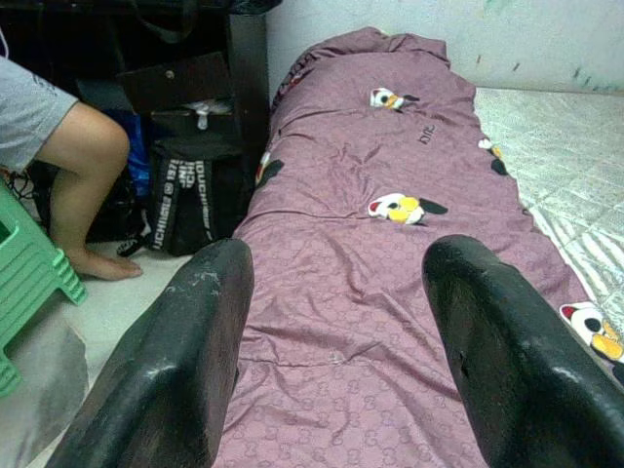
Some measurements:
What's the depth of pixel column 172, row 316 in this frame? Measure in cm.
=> 6.3 centimetres
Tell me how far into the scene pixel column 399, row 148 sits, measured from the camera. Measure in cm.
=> 87.2 centimetres
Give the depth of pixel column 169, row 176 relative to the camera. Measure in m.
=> 1.063 metres
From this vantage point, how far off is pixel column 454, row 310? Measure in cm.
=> 8.5 centimetres
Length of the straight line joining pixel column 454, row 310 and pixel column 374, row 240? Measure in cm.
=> 55.1 centimetres
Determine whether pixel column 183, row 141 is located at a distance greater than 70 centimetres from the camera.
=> yep
